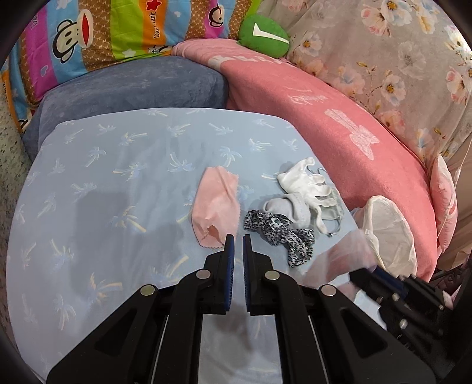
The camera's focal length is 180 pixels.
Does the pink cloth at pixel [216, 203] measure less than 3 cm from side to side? No
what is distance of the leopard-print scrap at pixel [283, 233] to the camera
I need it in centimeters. 22
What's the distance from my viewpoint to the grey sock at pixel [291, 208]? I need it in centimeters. 23
